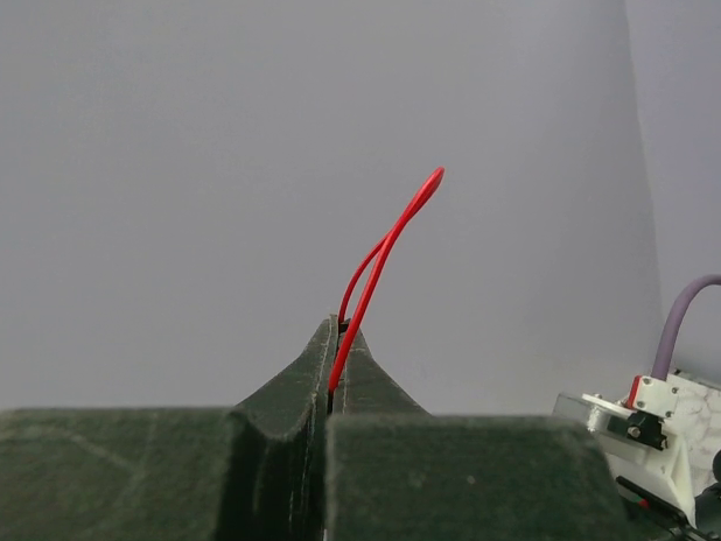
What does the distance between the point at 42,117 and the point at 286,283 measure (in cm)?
27.5

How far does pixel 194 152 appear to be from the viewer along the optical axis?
446mm

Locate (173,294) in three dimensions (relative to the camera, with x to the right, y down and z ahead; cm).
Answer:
(-19.4, 2.5, 47.2)

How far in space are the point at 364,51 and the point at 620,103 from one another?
0.480 metres

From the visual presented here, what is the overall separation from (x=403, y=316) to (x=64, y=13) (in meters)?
0.480

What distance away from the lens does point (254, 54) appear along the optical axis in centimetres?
45.3

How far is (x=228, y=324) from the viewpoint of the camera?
50.8 centimetres

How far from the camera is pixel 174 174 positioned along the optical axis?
44.2 centimetres

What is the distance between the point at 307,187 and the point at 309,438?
48.8 cm

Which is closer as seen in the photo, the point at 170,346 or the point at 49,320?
the point at 49,320

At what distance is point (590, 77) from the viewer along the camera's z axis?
70.4 centimetres

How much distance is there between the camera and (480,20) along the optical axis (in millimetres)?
586

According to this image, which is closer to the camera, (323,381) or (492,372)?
(323,381)

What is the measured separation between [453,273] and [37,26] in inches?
20.69

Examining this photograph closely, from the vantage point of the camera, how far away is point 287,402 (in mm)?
81

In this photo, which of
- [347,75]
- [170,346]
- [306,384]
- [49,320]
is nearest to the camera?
[306,384]

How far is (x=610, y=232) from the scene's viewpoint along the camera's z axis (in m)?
0.798

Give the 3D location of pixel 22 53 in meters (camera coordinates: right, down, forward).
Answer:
(-0.270, -0.174, 0.362)

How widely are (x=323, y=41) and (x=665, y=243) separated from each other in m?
0.734

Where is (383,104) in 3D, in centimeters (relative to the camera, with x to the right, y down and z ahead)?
(2.7, -19.9, 54.9)

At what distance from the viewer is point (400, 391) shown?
0.087 meters

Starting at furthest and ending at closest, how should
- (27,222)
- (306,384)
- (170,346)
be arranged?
(170,346) > (27,222) > (306,384)

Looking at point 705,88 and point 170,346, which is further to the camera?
point 705,88
